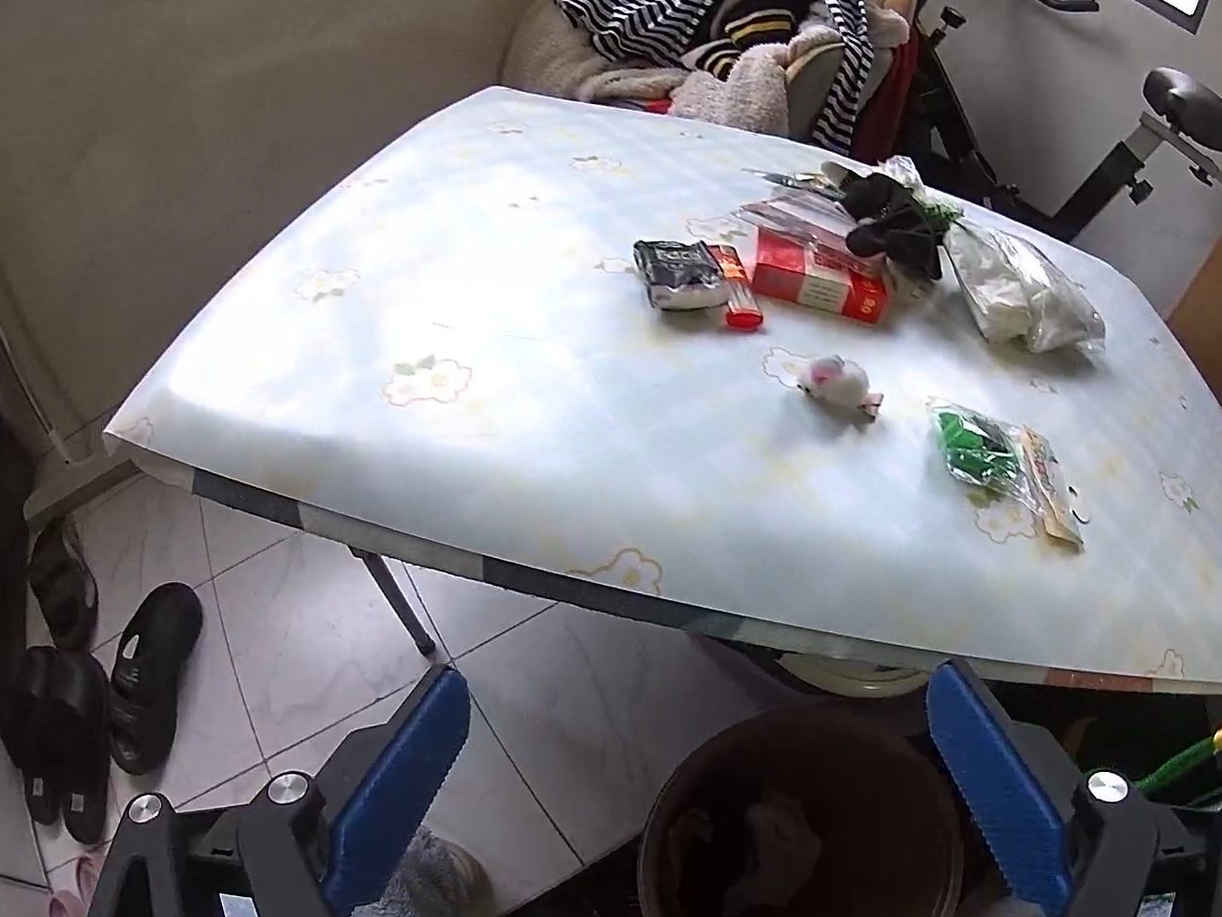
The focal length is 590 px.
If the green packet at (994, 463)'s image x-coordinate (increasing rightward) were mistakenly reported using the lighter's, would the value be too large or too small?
too small
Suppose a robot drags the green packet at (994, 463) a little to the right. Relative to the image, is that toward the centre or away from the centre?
away from the centre
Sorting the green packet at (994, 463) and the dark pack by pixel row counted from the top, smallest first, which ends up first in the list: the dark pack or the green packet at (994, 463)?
the dark pack
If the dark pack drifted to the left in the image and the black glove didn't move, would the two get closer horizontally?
no
